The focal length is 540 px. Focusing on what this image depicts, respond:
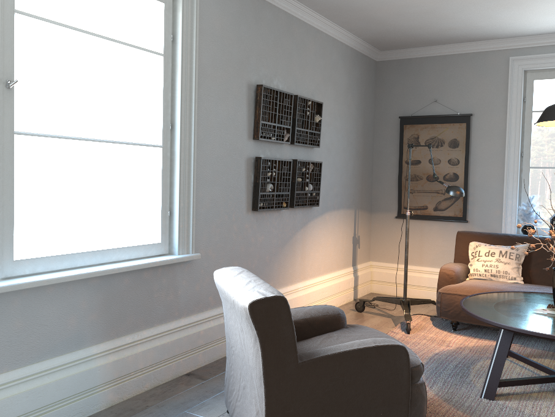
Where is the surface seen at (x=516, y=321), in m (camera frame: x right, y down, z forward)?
(1.39, 0.65, 3.14)

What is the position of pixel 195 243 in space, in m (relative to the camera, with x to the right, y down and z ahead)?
(-0.54, 0.23, 3.63)

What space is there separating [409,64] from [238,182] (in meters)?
2.98

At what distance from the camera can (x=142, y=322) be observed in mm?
3253

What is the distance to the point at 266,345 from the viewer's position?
226cm

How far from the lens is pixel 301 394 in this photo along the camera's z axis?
7.57 ft

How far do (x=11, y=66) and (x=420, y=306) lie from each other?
174 inches

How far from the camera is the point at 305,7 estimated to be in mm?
4564

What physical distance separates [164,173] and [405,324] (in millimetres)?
2536

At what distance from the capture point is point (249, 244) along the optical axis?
417 centimetres

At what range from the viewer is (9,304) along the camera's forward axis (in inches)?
99.7

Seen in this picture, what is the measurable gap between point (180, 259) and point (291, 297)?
5.11 feet

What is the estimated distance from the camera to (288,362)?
2.28 meters

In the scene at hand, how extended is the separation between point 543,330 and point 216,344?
2.10 m

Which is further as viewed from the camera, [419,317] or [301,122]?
[419,317]

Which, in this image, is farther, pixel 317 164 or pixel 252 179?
pixel 317 164

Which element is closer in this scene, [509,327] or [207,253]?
[509,327]

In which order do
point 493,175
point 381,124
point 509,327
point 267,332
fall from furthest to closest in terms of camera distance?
point 381,124, point 493,175, point 509,327, point 267,332

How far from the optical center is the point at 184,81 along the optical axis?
135 inches

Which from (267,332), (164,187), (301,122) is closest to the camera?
(267,332)

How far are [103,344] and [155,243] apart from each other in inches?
26.6

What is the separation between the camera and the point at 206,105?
12.0 ft

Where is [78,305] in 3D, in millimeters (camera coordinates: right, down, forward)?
(-1038, 502, 2856)
